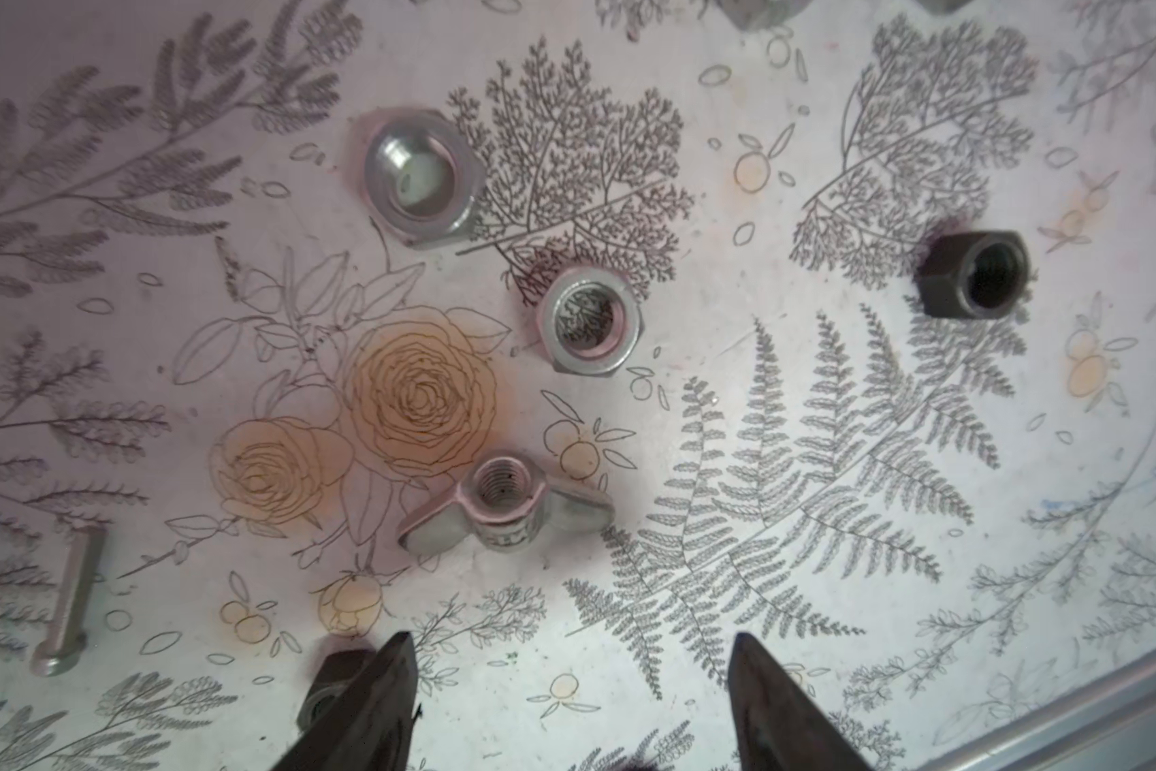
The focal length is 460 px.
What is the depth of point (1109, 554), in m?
0.152
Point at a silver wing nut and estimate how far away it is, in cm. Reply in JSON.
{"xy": [501, 505], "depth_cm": 11.2}
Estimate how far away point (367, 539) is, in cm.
12.1
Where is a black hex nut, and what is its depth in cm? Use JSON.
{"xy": [975, 270], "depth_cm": 11.9}
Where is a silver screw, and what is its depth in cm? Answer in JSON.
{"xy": [70, 601], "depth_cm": 11.2}
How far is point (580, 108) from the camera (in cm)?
10.7
